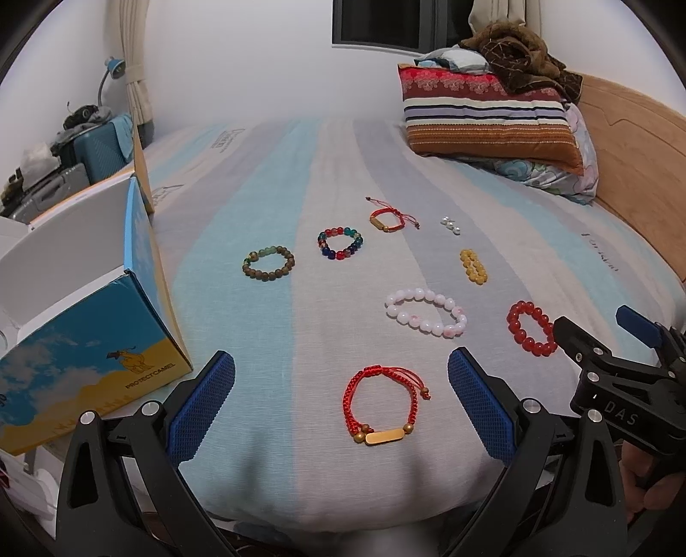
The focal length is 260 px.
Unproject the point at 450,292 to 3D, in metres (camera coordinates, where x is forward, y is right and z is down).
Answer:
(0.277, 0.122, 0.012)

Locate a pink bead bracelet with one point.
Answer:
(425, 313)

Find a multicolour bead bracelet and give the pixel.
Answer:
[340, 243]

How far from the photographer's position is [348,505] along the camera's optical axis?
0.125 meters

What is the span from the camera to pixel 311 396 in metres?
0.187

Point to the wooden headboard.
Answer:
[634,142]

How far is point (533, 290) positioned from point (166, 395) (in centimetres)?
42.8

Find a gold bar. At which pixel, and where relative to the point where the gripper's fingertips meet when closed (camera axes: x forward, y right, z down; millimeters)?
(385, 436), offset (31, 32, 75)

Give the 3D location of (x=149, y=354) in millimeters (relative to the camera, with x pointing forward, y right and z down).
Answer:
(154, -143, 54)

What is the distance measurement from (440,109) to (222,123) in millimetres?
997

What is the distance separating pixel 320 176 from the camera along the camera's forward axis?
55.8 centimetres

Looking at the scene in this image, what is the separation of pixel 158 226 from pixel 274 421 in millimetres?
391

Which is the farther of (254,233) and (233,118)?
(233,118)

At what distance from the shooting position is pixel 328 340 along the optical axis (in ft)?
0.742

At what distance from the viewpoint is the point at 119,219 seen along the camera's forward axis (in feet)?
0.822

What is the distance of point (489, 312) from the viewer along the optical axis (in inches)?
10.13

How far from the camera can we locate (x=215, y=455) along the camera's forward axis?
0.144m

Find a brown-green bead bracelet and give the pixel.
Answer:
(269, 264)

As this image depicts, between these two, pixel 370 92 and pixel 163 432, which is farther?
pixel 370 92

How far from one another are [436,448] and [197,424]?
0.162 m

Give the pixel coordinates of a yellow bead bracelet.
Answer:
(472,267)

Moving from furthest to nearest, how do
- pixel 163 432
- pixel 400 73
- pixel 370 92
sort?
pixel 370 92
pixel 400 73
pixel 163 432

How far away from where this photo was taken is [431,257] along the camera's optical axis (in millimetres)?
323
